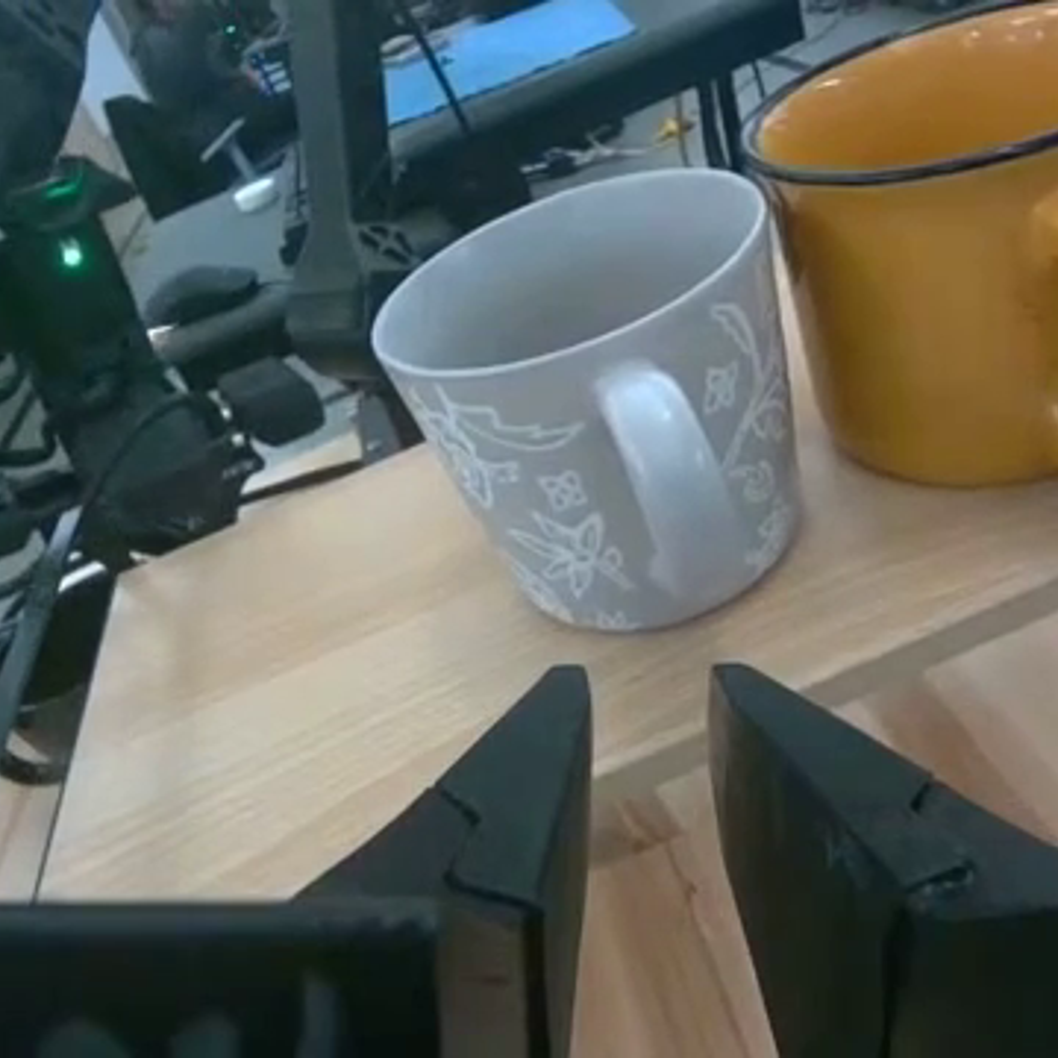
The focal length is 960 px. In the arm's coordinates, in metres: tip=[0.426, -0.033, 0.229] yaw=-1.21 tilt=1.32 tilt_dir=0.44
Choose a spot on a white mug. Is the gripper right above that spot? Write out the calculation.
White mug: pixel (562, 280)
Spot straight below the gripper: below the picture
Offset right in the picture: about -0.014 m
Offset up in the picture: about 0.189 m
Picture right, in the arm's axes = (cos(yaw), sin(yaw)) = (cos(-1.21), sin(-1.21)) = (0.353, -0.936)
Picture up, in the arm's axes = (-sin(yaw), cos(yaw)) = (0.936, 0.353)
Move = offset right * picture right + offset up * picture up = -0.014 * (0.353, -0.936) + 0.189 * (0.936, 0.353) = (0.172, 0.080) m
New position = tip + move = (0.426, -0.033) + (0.172, 0.080) = (0.598, 0.047) m
Distance to move = sqrt(0.172^2 + 0.080^2) = 0.190 m
Lined up (within 0.02 m)? 0.190 >= 0.02, so no
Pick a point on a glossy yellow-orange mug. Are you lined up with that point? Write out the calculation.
Glossy yellow-orange mug: pixel (974, 157)
Spot straight below the gripper: below the picture
Offset right in the picture: about 0.081 m
Offset up in the picture: about 0.126 m
Picture right, in the arm's axes = (cos(yaw), sin(yaw)) = (cos(-1.21), sin(-1.21)) = (0.353, -0.936)
Picture up, in the arm's axes = (-sin(yaw), cos(yaw)) = (0.936, 0.353)
Move = offset right * picture right + offset up * picture up = 0.081 * (0.353, -0.936) + 0.126 * (0.936, 0.353) = (0.147, -0.031) m
New position = tip + move = (0.426, -0.033) + (0.147, -0.031) = (0.573, -0.064) m
Distance to move = sqrt(0.147^2 + (-0.031)^2) = 0.150 m
Lined up (within 0.02 m)? 0.150 >= 0.02, so no
